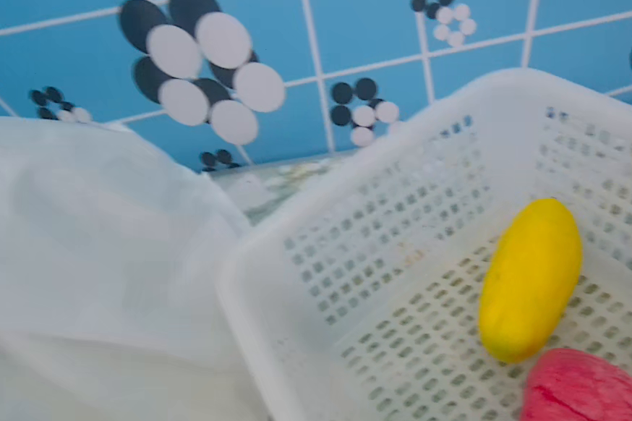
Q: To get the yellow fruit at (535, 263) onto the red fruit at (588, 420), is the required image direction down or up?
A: Down
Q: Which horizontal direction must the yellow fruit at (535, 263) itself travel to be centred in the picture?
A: Left
